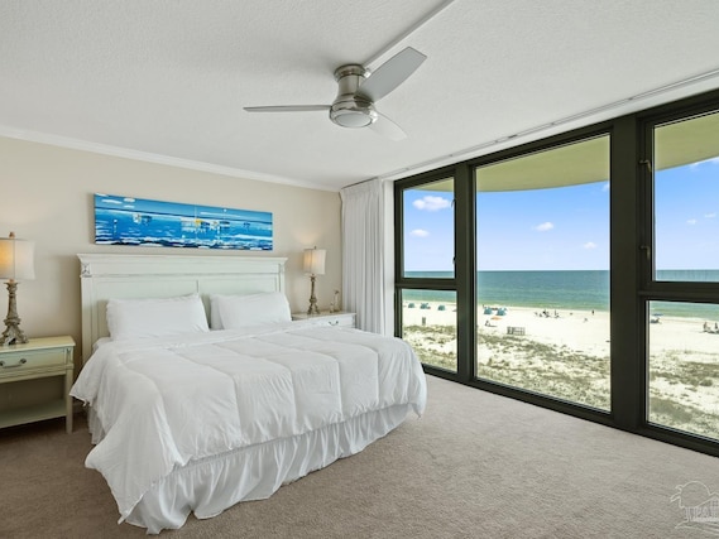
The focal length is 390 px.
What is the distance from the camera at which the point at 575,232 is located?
356 centimetres

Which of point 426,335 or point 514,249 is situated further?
point 426,335

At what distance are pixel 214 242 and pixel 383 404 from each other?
270 centimetres

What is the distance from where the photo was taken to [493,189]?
165 inches

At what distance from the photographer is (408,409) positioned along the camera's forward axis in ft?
10.1

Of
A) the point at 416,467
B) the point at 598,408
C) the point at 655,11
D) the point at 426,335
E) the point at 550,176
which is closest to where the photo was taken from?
the point at 655,11

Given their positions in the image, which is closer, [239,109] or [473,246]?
[239,109]

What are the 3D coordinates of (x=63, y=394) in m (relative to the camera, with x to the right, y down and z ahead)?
(-2.58, 1.09, 3.39)

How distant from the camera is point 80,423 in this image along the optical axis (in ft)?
10.7

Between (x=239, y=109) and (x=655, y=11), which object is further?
(x=239, y=109)

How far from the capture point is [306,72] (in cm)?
233

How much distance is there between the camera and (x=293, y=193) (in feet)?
16.7

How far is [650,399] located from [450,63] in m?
2.86

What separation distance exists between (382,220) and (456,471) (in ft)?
10.3

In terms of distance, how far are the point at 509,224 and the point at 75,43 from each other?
3.76m

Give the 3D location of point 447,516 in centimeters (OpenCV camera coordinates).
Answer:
(45, 126, 197)

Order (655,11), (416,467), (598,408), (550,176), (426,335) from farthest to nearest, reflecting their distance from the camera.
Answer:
1. (426,335)
2. (550,176)
3. (598,408)
4. (416,467)
5. (655,11)

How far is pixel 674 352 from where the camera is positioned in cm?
287

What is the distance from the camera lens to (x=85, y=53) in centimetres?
212

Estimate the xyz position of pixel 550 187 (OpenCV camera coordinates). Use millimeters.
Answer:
(1894, -815, 3832)

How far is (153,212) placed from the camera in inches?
155

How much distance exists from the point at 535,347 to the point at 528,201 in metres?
1.51

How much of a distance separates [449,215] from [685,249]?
7.31 feet
